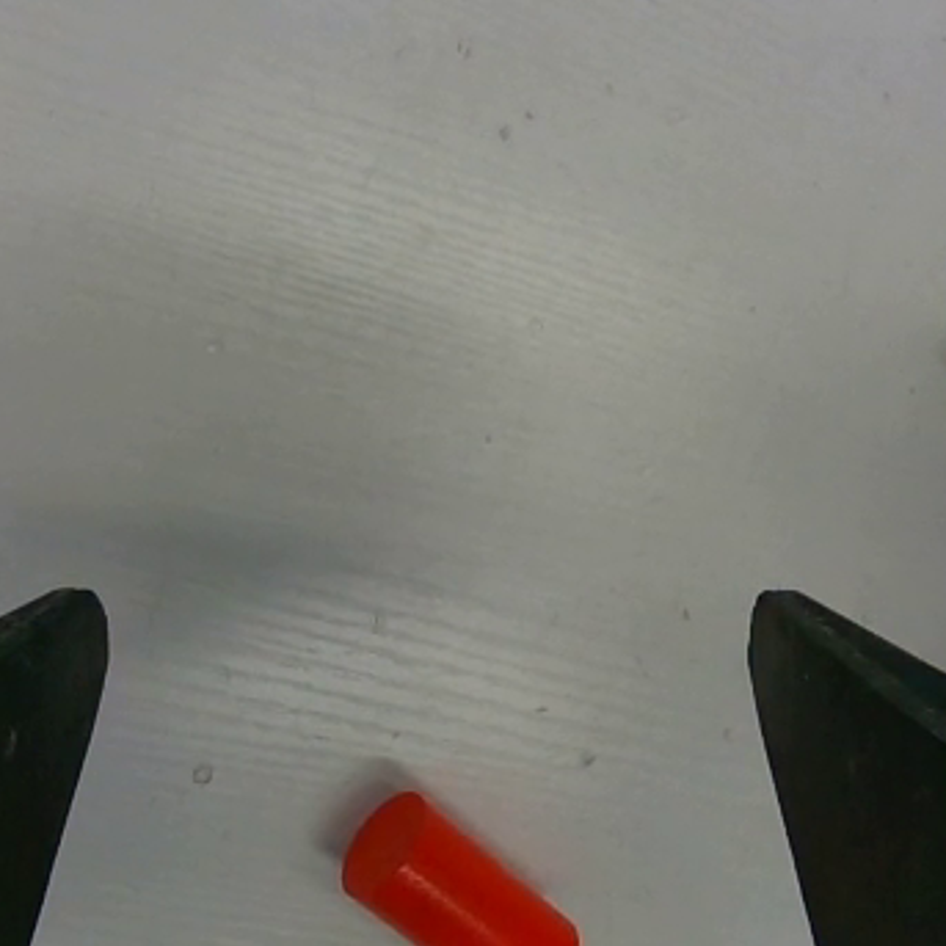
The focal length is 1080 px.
Input: How far off is the red-orange cylinder block @ x=412, y=867 from whoever took this picture?
Output: 21.1 centimetres
Input: To get my fingers lined up with the red-orange cylinder block @ x=412, y=867, which way and how far do I move sideways?
Output: left: 0.4 centimetres
